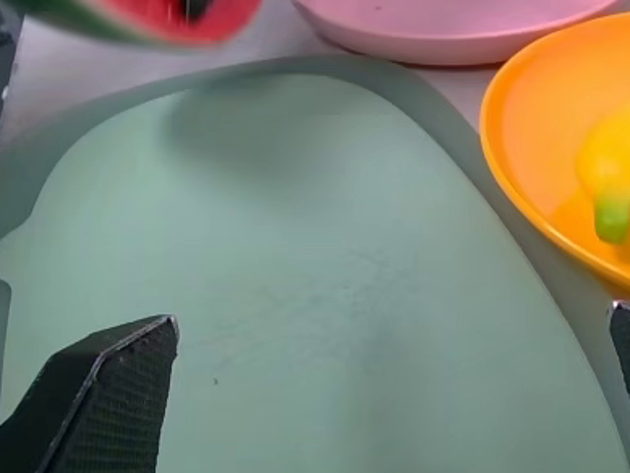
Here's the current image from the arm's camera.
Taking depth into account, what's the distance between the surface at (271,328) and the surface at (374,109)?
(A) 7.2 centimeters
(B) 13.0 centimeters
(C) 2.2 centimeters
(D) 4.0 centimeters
B
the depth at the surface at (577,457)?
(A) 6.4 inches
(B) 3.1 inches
A
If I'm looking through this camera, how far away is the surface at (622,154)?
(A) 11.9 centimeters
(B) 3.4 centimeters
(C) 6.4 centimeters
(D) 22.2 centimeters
D
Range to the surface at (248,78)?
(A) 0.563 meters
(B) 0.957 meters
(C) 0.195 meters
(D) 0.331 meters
D
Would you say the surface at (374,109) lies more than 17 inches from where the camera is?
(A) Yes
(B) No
B
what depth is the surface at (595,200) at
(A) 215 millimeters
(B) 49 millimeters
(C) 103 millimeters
A
